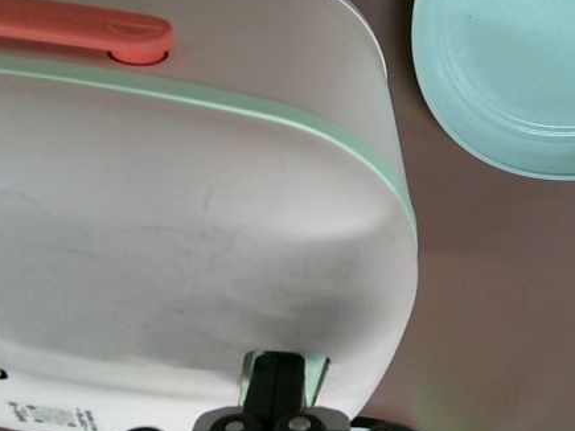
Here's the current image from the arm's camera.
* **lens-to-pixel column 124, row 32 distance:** 5.4 inches
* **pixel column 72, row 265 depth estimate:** 5.2 inches
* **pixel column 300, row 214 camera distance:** 5.0 inches
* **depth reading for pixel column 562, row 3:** 9.6 inches
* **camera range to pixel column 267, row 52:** 6.2 inches
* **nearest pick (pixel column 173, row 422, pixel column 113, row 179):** pixel column 113, row 179
